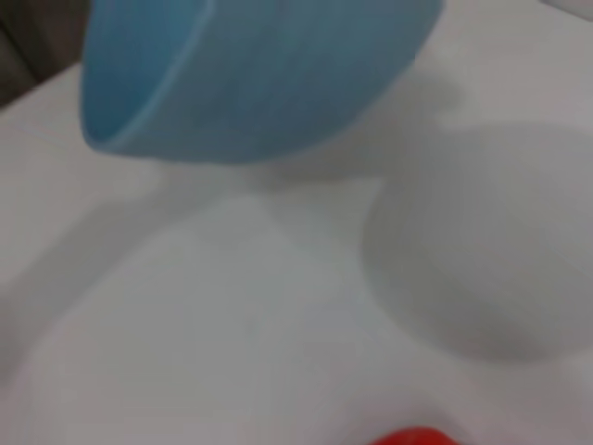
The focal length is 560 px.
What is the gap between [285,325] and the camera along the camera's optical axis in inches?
11.74

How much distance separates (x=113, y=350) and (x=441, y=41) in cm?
30.4

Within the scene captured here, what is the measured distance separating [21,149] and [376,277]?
349 millimetres

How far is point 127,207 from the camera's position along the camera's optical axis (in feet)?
1.305

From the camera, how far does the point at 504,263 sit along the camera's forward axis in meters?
0.283

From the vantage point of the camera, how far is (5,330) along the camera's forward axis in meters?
0.361

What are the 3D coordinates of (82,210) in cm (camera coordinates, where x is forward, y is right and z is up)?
(41.1, -16.1, 0.9)

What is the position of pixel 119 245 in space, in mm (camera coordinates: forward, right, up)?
(377, -123, -14)

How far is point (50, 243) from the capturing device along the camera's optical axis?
399mm

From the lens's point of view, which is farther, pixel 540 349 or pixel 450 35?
pixel 450 35

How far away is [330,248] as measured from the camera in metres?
0.321

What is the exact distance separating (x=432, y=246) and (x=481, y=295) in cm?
3.9

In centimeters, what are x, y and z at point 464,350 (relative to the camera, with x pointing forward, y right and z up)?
(26.1, 7.5, -5.9)

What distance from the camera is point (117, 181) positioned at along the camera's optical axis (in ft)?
1.375

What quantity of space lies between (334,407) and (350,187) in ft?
0.450

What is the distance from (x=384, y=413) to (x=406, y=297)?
0.060 metres

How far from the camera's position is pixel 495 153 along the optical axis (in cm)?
33.0

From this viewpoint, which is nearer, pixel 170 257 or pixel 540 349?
pixel 540 349

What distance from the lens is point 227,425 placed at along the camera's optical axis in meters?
0.274

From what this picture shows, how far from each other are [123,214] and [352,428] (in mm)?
226
